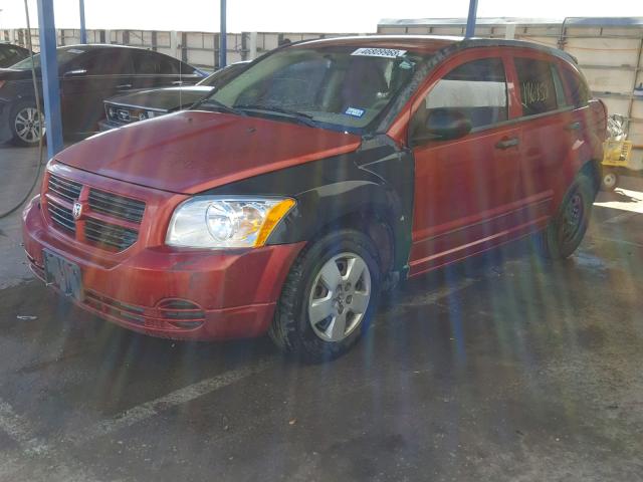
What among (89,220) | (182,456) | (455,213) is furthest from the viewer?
(455,213)

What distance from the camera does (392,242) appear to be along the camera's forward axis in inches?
148

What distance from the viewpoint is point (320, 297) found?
3436mm

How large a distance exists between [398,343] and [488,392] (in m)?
0.67

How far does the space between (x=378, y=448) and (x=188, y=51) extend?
1852 cm

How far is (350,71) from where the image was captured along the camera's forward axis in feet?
13.4

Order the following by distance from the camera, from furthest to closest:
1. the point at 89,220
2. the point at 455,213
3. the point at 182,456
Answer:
the point at 455,213, the point at 89,220, the point at 182,456

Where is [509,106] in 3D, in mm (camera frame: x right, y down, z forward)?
(1242, -884, 4480)

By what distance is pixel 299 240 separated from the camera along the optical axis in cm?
315

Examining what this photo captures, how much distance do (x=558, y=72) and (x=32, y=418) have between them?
4220 mm

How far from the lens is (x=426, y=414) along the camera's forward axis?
3.10 m

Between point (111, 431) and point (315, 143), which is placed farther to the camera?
point (315, 143)

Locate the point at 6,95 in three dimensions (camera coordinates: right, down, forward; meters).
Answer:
(-4.38, -2.02, 9.45)

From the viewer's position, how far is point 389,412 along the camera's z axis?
311 centimetres

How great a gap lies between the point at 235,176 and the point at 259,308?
625mm

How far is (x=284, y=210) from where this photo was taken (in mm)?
3115

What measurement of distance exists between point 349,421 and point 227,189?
1.18 metres

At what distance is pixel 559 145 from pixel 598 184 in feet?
3.34

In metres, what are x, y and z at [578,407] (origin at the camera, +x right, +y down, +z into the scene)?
(1.22, 0.79, 3.22)

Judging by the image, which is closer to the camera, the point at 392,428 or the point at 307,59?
the point at 392,428

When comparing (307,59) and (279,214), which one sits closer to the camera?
(279,214)

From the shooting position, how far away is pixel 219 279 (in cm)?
297

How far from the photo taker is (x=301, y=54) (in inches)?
176
